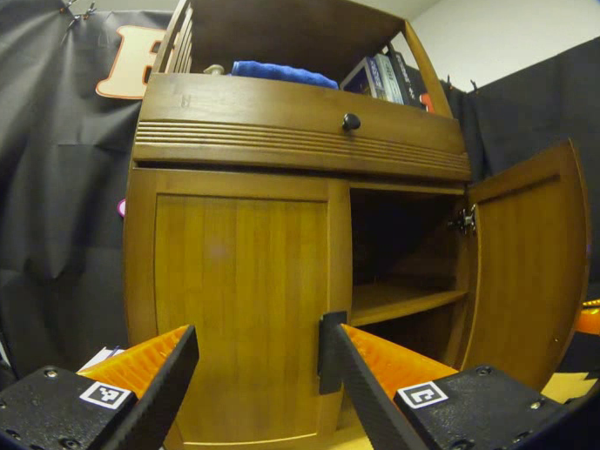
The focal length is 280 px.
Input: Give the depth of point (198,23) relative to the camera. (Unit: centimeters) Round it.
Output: 48 cm
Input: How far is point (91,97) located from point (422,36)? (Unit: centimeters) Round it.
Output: 208 cm
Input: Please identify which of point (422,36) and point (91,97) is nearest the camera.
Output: Point (91,97)
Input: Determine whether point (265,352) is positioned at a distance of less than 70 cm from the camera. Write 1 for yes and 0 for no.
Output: 1
